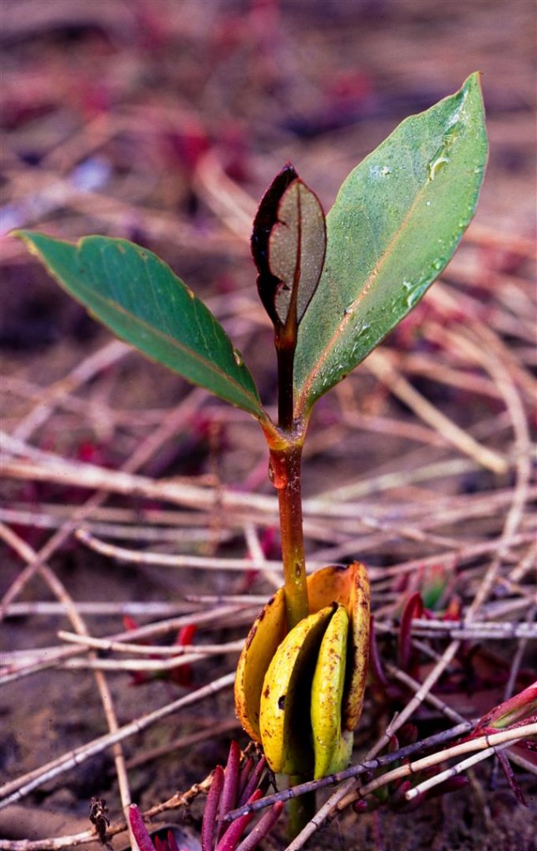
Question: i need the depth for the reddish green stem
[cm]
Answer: 21.7cm

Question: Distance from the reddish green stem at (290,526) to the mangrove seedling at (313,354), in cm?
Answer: 3.0cm

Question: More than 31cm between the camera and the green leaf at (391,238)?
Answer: no

